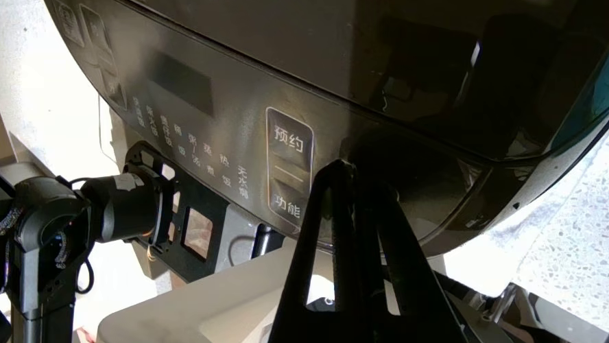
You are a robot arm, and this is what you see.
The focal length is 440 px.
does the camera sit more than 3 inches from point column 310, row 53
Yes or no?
Yes.
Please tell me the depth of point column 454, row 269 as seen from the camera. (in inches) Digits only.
14.3
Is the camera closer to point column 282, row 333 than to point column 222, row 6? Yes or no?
Yes.
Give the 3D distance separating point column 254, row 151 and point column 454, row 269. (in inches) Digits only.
10.5
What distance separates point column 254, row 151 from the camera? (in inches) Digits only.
6.1
